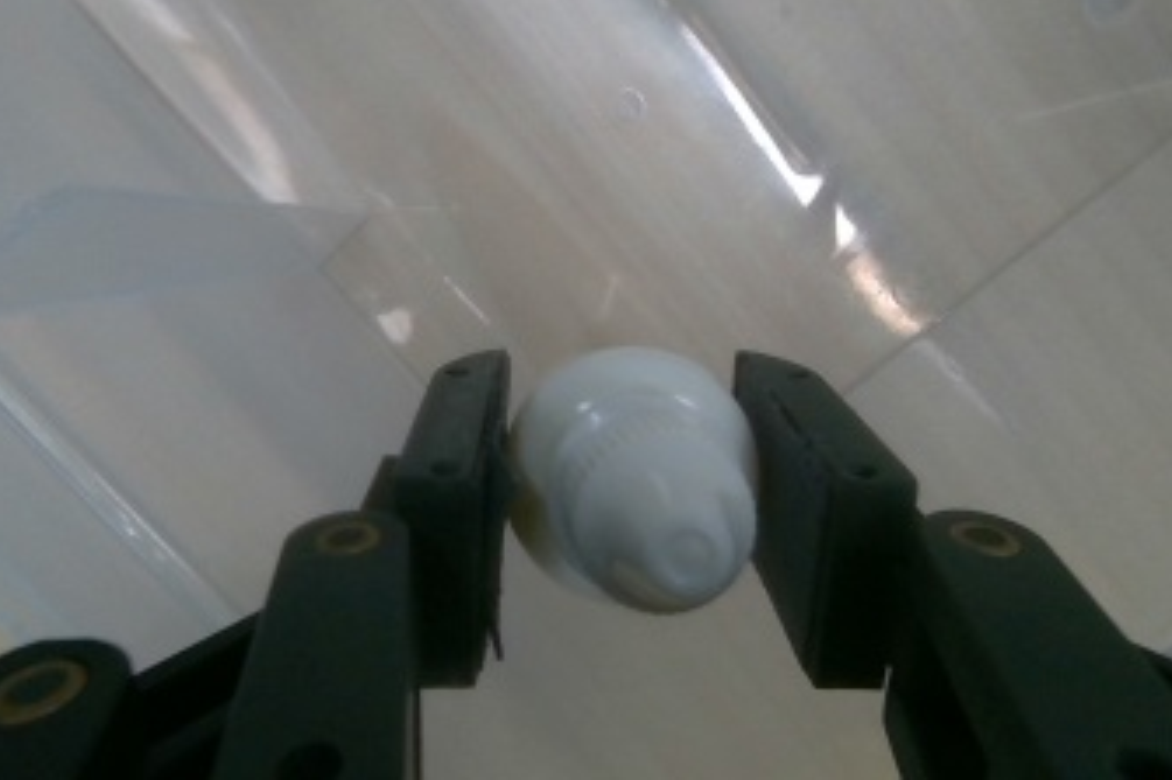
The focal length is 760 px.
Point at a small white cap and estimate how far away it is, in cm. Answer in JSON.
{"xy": [634, 473], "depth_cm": 7.6}
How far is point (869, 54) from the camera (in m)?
0.146
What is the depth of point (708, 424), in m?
0.086
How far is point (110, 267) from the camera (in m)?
0.163
